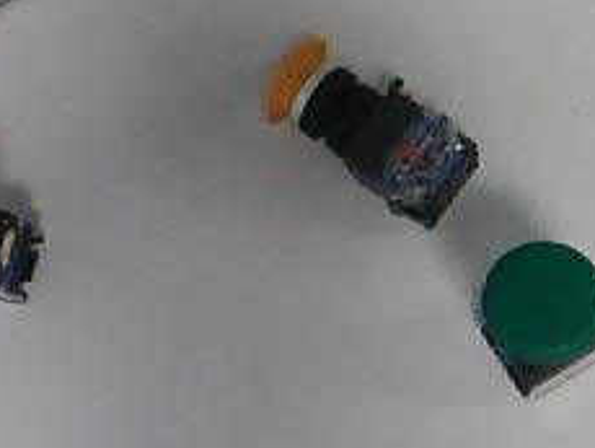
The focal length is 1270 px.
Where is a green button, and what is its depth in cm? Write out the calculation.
Position in the image: (547, 309)
Edge pixels: (545, 242), (545, 363)
Size in pixels = 363 - 242 = 121 px
Physical size ≈ 3.8 cm
Distance from the camera = focal length · physical size / size in pixels = 1270 · 3.8 / 121 = 39.9 cm
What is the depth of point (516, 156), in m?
0.48
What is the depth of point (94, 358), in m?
0.49
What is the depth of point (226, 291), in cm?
48.6
